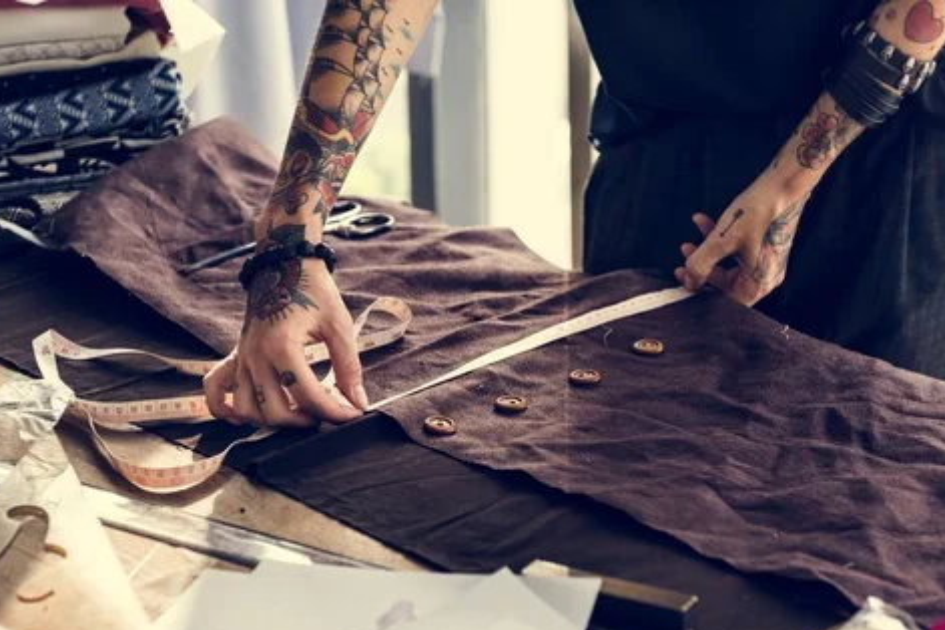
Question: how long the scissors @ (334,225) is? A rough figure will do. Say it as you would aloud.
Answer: twenty-one centimetres

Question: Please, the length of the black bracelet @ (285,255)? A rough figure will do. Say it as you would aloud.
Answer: eight centimetres

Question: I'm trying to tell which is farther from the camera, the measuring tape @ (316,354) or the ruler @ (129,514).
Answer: the measuring tape

